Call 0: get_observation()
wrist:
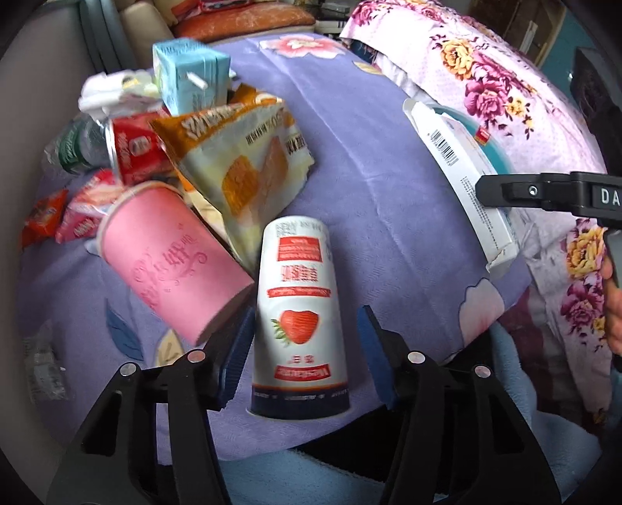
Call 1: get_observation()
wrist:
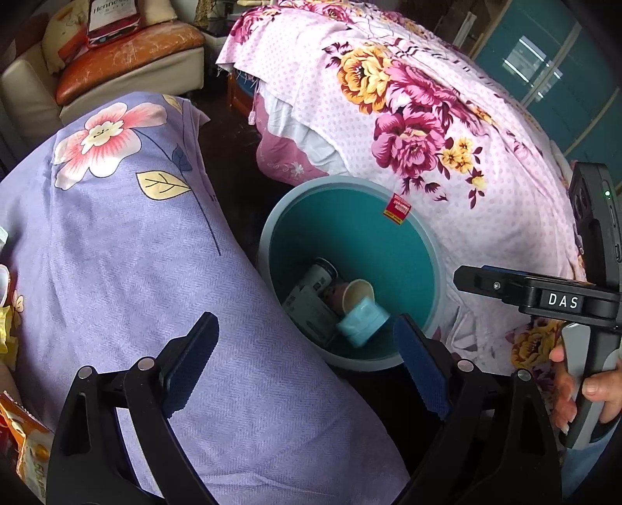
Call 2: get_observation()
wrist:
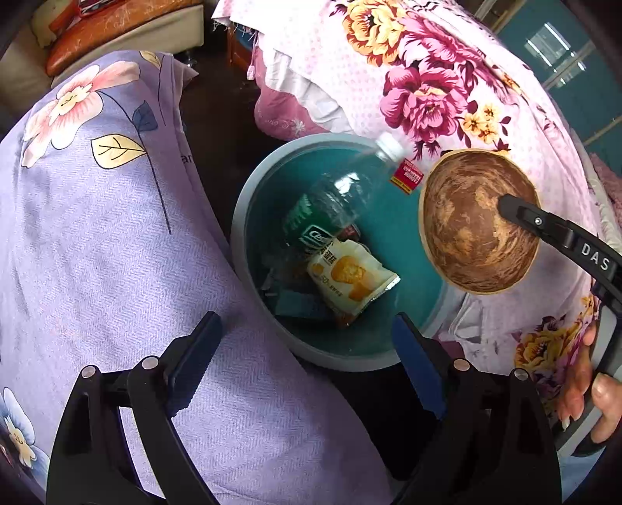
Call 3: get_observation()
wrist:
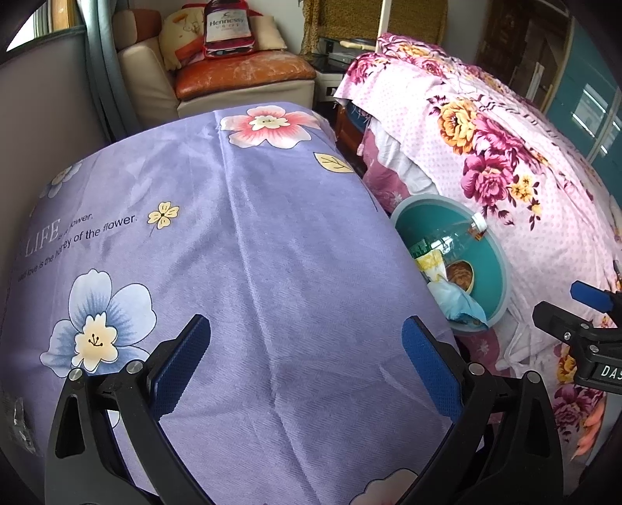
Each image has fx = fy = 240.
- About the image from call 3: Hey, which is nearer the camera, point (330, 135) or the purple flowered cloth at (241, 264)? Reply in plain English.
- The purple flowered cloth at (241, 264) is nearer the lens.
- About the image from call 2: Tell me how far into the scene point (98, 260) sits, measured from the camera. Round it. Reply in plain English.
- Around 11 cm.
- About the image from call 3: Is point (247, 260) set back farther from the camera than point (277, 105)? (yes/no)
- no
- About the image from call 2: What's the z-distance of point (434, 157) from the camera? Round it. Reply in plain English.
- About 25 cm from the camera.
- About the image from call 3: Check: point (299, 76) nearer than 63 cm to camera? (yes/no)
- no
